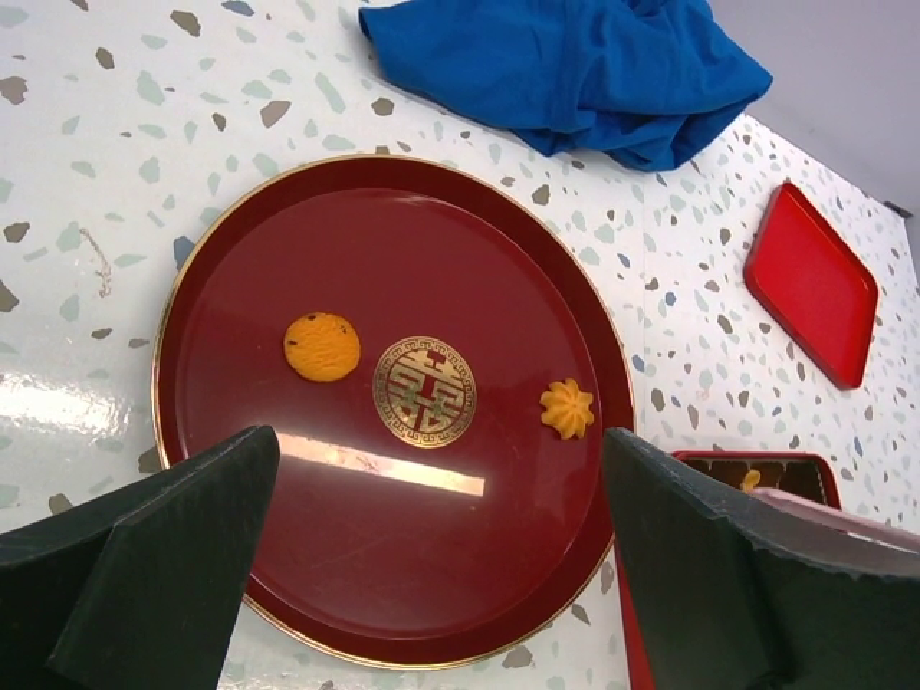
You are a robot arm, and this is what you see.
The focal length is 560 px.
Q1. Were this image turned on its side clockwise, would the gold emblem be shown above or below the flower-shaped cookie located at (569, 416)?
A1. above

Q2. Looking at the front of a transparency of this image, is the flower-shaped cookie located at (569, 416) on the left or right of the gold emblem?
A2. right

